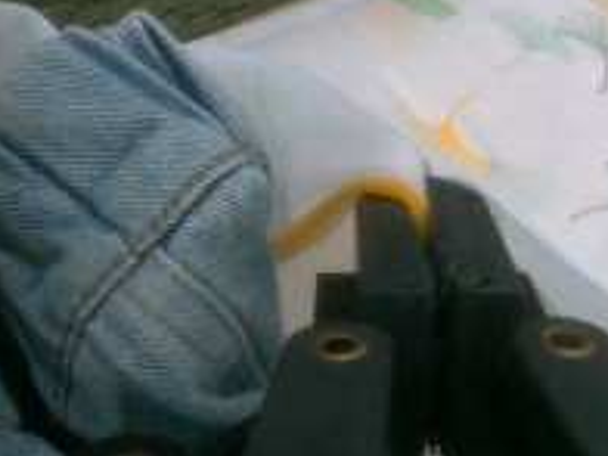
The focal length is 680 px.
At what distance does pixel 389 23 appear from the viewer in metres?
0.36

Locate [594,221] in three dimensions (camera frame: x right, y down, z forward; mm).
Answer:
(136, -3, 307)

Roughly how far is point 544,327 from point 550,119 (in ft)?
0.97

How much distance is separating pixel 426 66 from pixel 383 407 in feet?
1.02

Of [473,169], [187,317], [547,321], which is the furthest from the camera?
[473,169]

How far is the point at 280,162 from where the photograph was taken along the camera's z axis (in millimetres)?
128

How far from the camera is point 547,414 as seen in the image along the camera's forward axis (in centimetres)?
6.0

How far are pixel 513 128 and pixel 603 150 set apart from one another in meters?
0.05

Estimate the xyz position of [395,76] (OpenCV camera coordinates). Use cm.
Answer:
(4.8, -7.8, 34.2)

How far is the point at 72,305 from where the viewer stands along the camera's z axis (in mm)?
102

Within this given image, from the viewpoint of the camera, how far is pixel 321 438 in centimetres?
5.8

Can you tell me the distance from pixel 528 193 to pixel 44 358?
0.25 m

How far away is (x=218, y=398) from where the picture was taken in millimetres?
102

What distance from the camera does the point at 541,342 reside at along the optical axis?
0.07 metres

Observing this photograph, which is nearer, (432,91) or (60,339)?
(60,339)

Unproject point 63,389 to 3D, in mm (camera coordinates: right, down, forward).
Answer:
(-37, 25, 108)

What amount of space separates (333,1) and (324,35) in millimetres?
29

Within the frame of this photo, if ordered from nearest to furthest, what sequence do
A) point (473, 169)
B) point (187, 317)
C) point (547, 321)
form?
1. point (547, 321)
2. point (187, 317)
3. point (473, 169)

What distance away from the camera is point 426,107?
1.092 feet

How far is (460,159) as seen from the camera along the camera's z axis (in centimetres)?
31.7

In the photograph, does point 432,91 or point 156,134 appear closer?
point 156,134

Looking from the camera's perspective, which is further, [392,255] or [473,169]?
[473,169]

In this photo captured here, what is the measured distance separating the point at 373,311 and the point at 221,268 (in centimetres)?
3.5
